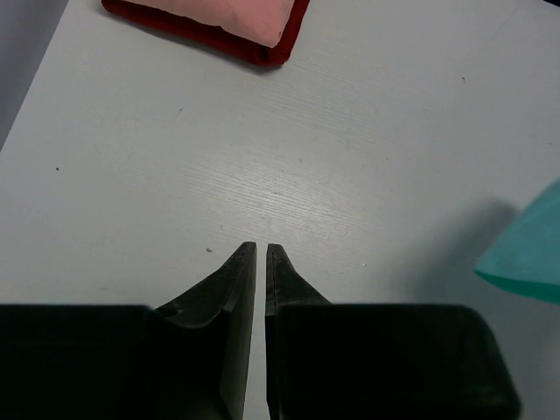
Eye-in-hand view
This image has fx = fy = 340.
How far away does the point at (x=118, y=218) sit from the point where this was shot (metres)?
0.382
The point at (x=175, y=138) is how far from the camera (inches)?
15.8
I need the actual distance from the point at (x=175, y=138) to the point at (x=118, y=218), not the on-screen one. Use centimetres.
11.1
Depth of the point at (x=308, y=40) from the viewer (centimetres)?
44.0
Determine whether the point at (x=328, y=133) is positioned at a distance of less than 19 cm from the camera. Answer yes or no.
No
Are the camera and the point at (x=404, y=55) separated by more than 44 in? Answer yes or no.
No
